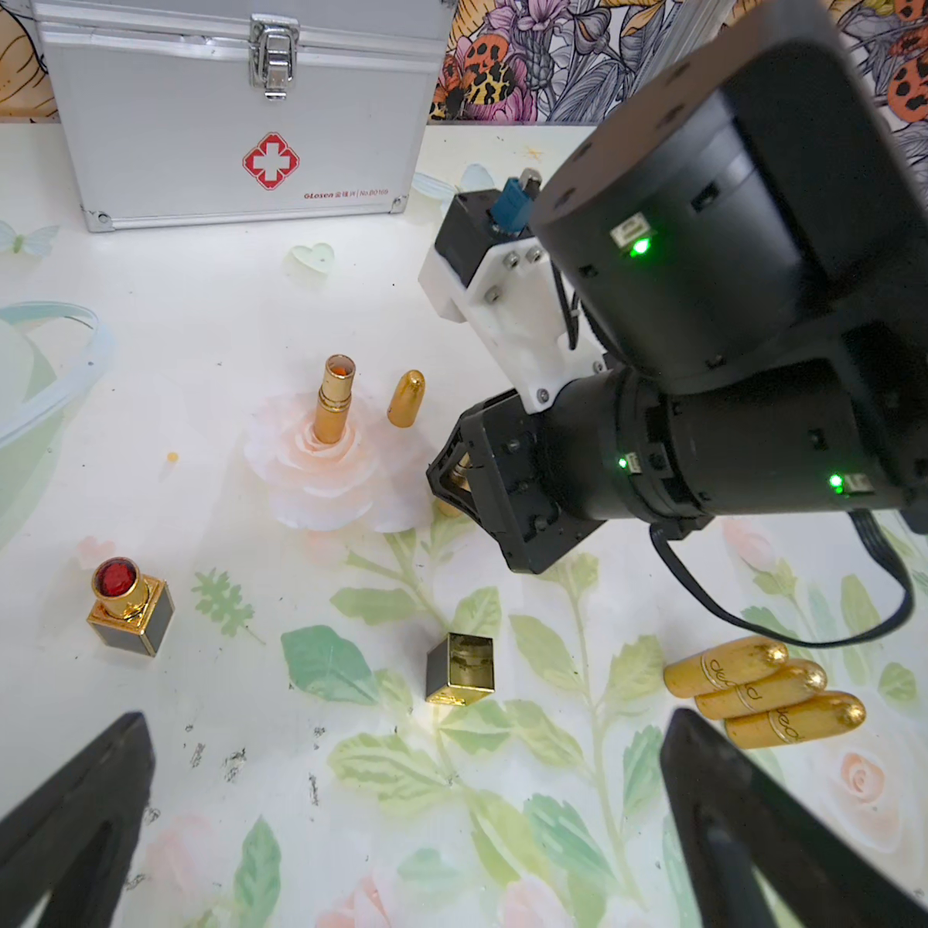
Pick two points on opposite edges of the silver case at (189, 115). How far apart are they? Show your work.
Actual span ≈ 24.6 cm
Edges: (59, 115), (426, 115)
Span in the image = 426 - 59 = 367 px
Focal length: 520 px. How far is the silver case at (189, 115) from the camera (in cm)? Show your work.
Depth = focal length · actual span / span in the image = 520 · 24.6 / 367 = 34.9 cm
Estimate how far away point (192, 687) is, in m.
0.240
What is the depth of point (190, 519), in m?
0.280
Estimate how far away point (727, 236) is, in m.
0.112
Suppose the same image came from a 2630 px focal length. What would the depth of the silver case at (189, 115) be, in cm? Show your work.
Depth = focal length · actual span / span in the image = 2630 · 24.6 / 367 = 176.3 cm
